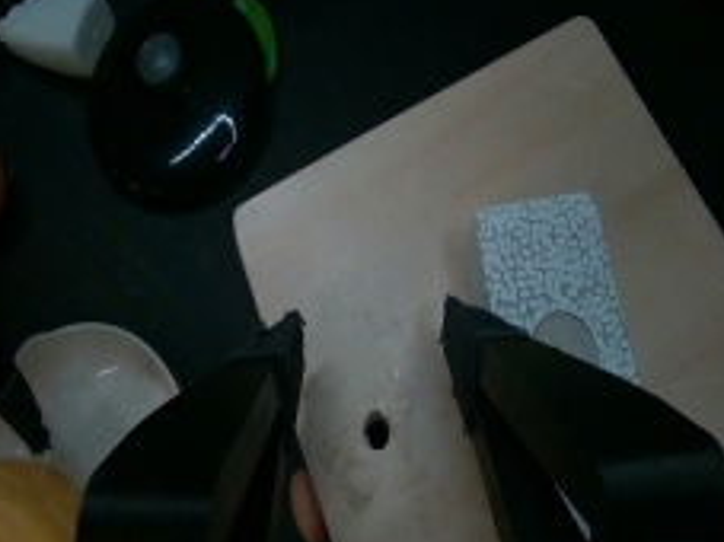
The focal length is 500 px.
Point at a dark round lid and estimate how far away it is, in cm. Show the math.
Pixel: (177, 113)
Edge pixels: (90, 102), (266, 102)
Size in the image = 266 - 90 = 176 px
Physical size ≈ 10.8 cm
Distance = focal length * physical size / size in the image = 500 * 10.8 / 176 = 30.7 cm
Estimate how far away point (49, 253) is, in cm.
28.8
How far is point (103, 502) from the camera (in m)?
0.071
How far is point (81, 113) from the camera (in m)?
0.317
